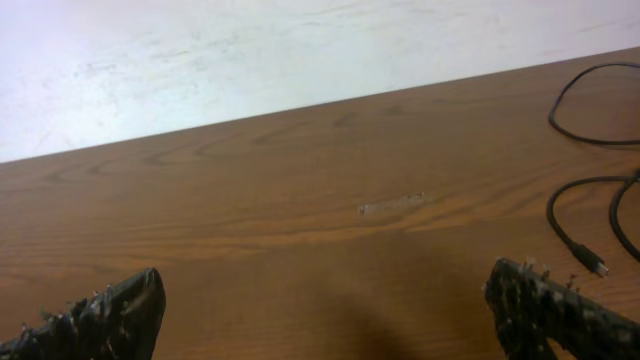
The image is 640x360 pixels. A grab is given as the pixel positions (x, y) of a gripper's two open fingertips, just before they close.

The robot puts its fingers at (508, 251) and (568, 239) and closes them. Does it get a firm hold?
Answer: No

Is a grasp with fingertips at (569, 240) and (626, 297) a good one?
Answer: No

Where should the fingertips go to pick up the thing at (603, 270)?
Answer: [[566, 261], [603, 253]]

